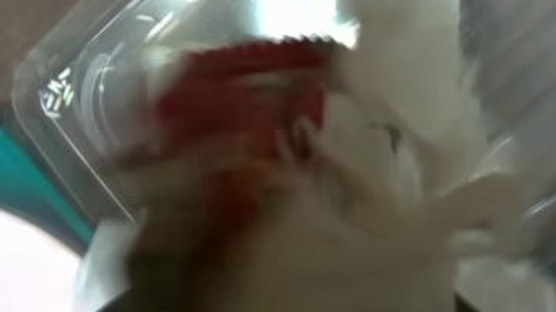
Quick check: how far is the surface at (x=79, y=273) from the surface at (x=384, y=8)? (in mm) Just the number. 157
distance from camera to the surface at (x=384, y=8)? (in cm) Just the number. 17.3
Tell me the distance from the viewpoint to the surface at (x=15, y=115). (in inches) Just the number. 8.1
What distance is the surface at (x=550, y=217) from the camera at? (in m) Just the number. 0.189
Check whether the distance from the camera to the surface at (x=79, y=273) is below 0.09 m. no
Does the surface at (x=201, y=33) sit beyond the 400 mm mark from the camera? no
